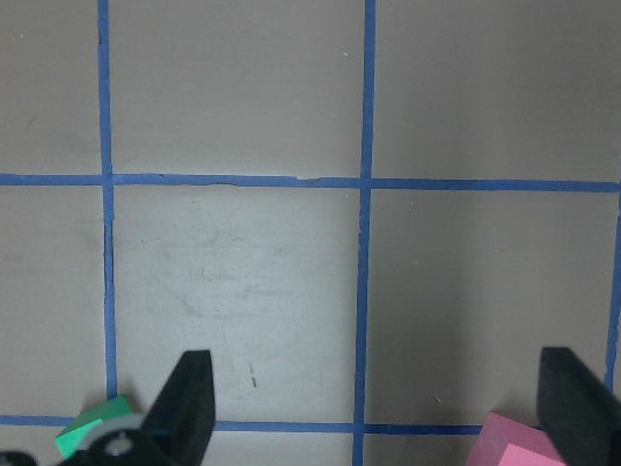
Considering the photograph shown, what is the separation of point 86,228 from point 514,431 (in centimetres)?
44.0

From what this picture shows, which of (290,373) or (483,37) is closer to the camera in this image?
(483,37)

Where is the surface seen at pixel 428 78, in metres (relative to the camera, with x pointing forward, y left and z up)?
(0.484, -0.106, 0.140)

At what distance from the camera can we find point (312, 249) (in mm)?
509

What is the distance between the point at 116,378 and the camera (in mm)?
535

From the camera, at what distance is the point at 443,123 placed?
488 mm

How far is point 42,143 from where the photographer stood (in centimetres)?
51.1

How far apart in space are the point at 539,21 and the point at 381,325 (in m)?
0.311

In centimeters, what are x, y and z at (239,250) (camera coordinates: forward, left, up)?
(51.3, 6.7, -1.7)

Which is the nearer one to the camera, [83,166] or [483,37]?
[483,37]

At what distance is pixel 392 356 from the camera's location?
1.698ft

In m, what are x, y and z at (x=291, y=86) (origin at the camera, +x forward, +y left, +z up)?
(0.492, 0.017, 0.133)

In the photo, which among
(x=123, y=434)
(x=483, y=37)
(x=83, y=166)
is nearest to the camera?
(x=123, y=434)

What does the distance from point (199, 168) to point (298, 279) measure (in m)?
0.138

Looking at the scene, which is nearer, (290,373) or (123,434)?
(123,434)

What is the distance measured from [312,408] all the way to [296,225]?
0.589ft

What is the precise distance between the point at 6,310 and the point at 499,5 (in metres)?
0.539

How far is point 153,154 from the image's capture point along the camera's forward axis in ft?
1.661

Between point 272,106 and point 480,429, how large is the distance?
0.367 metres

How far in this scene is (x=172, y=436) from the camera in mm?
112

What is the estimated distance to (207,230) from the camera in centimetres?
51.2

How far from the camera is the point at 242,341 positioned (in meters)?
0.524

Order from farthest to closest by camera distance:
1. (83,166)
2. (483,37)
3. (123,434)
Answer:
(83,166) → (483,37) → (123,434)
